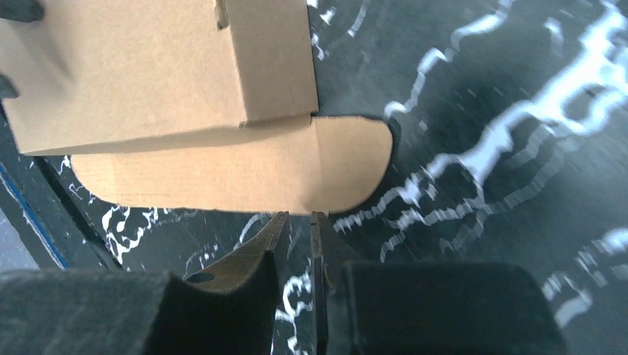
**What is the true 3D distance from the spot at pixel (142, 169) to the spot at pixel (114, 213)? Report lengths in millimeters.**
66 millimeters

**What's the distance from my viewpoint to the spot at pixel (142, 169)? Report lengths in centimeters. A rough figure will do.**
22 centimeters

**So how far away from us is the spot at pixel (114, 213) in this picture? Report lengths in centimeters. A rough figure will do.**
26 centimeters

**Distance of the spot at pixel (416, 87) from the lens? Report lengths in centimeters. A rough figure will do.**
13 centimeters

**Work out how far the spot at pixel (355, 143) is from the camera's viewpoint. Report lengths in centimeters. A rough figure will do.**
14 centimeters

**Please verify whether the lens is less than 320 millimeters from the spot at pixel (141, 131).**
Yes

